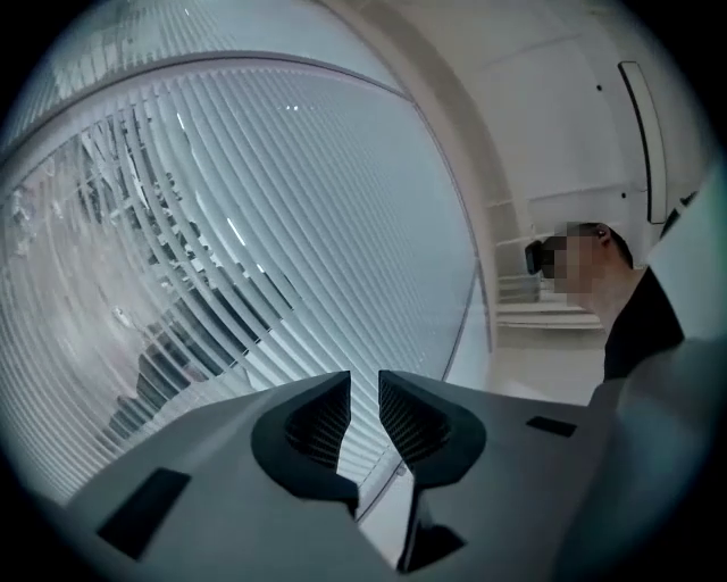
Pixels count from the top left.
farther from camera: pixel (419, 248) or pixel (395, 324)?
pixel (419, 248)
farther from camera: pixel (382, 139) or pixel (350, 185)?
pixel (382, 139)
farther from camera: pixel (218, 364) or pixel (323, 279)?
pixel (323, 279)
